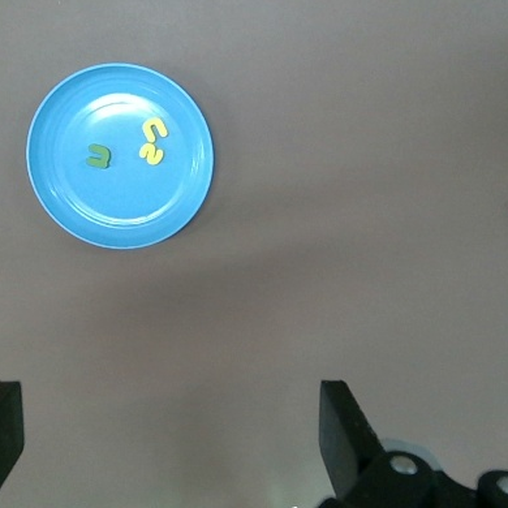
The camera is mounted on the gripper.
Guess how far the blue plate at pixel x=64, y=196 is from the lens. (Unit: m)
around 0.552m
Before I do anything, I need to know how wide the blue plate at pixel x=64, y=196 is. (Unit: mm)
around 198mm
